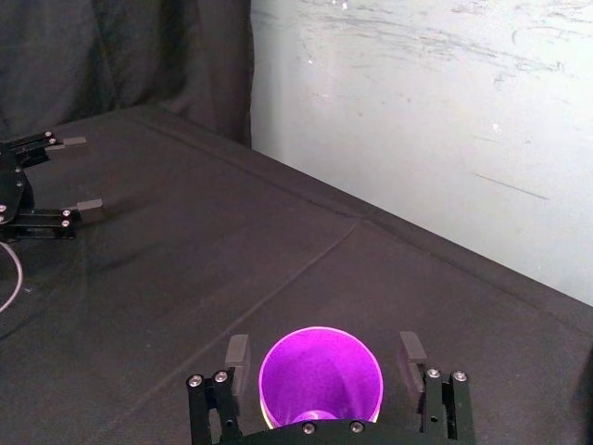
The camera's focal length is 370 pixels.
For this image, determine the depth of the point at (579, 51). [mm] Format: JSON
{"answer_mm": 462}
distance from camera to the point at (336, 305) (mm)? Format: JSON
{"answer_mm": 345}
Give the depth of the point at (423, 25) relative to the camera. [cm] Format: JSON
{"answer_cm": 58.2}
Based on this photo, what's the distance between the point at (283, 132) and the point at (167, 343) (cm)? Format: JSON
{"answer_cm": 72.1}
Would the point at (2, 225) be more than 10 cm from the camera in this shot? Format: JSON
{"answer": true}
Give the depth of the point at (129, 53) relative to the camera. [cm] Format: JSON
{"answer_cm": 69.3}
